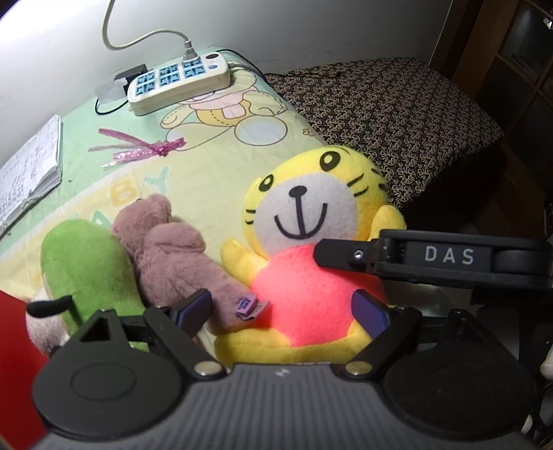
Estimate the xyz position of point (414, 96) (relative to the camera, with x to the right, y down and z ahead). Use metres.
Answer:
(0.372, -0.382, 0.596)

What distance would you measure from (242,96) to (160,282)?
29.4cm

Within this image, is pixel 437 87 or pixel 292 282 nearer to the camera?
pixel 292 282

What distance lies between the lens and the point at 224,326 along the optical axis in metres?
0.143

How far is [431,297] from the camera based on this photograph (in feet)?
0.711

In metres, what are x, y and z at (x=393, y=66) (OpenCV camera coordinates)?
(0.364, -0.546, 0.677)

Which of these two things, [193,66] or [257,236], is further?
[193,66]

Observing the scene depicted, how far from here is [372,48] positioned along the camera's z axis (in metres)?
0.650

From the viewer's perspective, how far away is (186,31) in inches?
14.71

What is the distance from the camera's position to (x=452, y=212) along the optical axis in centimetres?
114.2

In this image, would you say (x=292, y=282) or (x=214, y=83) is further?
(x=214, y=83)

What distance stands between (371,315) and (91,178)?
35.6 centimetres

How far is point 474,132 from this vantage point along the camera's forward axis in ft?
1.833

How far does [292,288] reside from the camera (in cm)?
15.1

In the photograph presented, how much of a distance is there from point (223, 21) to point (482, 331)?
60.9 cm

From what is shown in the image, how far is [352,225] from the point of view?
6.40 inches

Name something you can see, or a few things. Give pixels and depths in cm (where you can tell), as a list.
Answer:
- brown bear plush (173, 256): 16.8 cm
- open booklet (31, 173)
- yellow tiger plush (311, 222): 16.6 cm
- pink ribbon (138, 147): 29.1 cm
- dark patterned cushion (397, 114): 54.1 cm
- green plush (86, 267): 12.3 cm

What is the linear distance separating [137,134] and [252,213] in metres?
0.252
